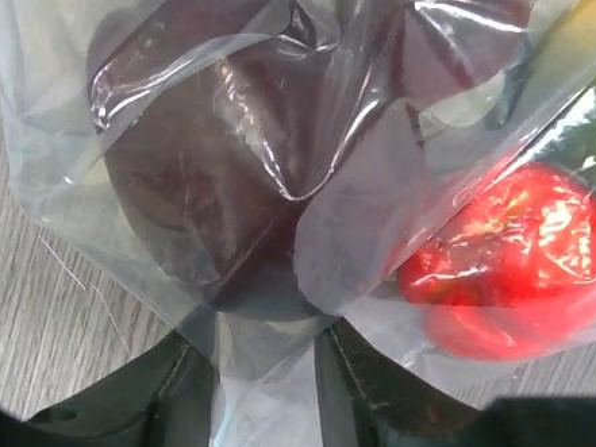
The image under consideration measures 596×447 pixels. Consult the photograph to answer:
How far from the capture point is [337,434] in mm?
106

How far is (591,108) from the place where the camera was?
0.145 meters

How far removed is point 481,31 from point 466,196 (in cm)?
4.3

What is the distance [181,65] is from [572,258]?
0.362ft

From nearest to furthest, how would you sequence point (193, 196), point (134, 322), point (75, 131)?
point (193, 196) → point (75, 131) → point (134, 322)

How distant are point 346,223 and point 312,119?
0.026 meters

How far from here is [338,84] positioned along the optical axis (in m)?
0.123

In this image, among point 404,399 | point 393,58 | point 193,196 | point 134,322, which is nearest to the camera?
point 404,399

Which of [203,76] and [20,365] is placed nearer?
[203,76]

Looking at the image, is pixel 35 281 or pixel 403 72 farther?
pixel 35 281

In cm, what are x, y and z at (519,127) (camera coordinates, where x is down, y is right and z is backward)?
(-2.6, 6.0, -14.8)

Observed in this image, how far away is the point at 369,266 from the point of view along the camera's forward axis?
13.9 centimetres

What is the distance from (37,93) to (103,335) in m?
0.080

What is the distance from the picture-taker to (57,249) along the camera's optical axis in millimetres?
167

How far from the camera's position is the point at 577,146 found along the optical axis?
0.485 ft

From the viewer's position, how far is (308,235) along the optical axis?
0.120m

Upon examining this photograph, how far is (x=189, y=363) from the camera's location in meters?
0.101

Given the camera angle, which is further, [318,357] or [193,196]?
[318,357]

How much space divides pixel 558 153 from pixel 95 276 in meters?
0.144

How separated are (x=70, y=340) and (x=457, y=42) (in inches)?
5.86

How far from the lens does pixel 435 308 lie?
0.503 feet

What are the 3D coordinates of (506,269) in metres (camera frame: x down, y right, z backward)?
(0.012, 0.055, -0.144)

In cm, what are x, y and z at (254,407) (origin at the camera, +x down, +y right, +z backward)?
(6.3, -1.5, -17.8)
